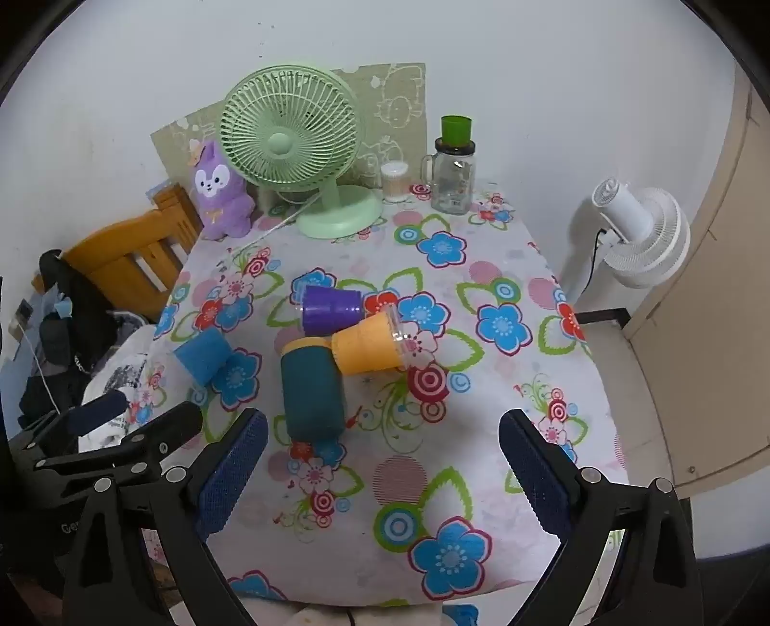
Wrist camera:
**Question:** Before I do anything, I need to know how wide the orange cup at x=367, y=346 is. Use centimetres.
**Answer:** Approx. 5.7 centimetres.

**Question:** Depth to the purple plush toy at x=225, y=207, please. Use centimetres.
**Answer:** Approx. 50.7 centimetres.

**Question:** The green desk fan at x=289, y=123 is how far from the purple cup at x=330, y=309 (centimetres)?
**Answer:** Approx. 25.6 centimetres.

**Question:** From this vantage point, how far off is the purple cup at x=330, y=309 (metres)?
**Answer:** Approx. 0.355 metres.

